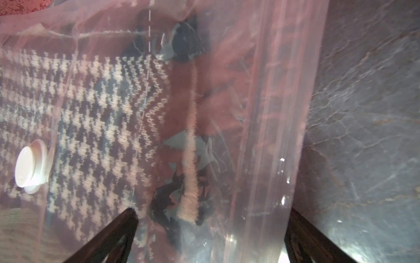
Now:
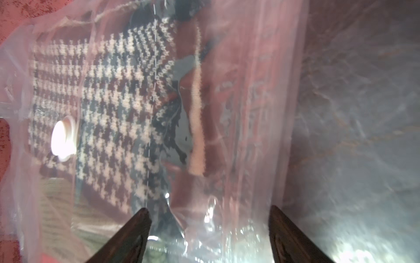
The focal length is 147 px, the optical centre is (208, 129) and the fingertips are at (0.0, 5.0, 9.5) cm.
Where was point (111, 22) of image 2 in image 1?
[96, 45]
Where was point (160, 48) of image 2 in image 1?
[152, 85]
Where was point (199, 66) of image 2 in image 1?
[196, 109]
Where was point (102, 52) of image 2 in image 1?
[84, 73]
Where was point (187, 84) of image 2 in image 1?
[182, 125]
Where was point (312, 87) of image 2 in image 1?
[309, 143]
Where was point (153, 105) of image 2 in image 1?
[142, 145]
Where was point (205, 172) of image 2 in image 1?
[198, 220]
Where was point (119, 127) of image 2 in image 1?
[100, 160]
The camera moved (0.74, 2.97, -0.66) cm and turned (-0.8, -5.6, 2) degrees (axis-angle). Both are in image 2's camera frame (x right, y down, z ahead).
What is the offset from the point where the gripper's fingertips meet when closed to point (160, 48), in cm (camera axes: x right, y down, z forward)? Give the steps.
In image 1: (152, 85)
Lens distortion: small, but non-square pixels can throw off triangulation
Estimated depth ≈ 12.4 cm
Right of the camera ≈ -4.1 cm
Down from the camera ≈ -6.4 cm
From the fingertips = (right, down, depth) - fingertips = (-4.1, -6.4, 12.4) - (0.0, 5.0, 9.5) = (-4.1, -11.4, 2.9) cm
If I closed now, would that point be between the fingertips? no
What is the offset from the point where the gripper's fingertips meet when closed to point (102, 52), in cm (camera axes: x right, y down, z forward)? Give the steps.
In image 1: (84, 73)
Lens distortion: small, but non-square pixels can throw off triangulation
Estimated depth ≈ 15.9 cm
Right of the camera ≈ -11.5 cm
Down from the camera ≈ -7.9 cm
From the fingertips = (right, down, depth) - fingertips = (-11.5, -7.9, 15.9) - (0.0, 5.0, 9.5) = (-11.5, -12.9, 6.4) cm
If I closed now, would that point be between the fingertips? no
